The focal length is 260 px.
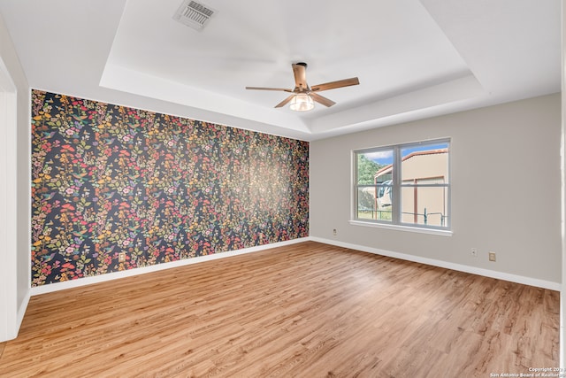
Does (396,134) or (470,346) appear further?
(396,134)

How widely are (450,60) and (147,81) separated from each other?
3585 millimetres

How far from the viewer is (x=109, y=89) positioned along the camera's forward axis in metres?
3.02

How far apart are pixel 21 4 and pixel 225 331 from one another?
272 cm

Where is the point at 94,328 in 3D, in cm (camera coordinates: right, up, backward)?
(-164, -122, -226)

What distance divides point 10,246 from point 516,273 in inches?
213

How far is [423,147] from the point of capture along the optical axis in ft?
14.4

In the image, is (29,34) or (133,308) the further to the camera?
(133,308)

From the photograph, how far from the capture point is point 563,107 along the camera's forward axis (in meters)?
0.87

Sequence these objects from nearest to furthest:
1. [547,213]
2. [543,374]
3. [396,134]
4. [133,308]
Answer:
1. [543,374]
2. [133,308]
3. [547,213]
4. [396,134]

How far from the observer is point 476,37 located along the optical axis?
2010 millimetres

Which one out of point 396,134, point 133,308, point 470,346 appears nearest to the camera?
point 470,346

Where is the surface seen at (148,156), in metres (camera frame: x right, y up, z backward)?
(-1.97, 0.48, -3.79)

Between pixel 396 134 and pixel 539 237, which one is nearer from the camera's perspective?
pixel 539 237

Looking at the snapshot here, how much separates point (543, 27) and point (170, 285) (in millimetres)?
4318

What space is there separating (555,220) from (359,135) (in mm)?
3055

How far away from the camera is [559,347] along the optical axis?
6.57ft

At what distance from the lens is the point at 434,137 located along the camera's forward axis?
13.5ft

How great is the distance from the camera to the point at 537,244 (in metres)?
3.24

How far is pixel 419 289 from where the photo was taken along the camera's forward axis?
3119mm

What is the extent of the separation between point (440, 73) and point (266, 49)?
219 cm

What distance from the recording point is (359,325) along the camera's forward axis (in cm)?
232

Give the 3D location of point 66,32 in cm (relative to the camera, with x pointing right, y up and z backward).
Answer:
(-162, 118, -195)
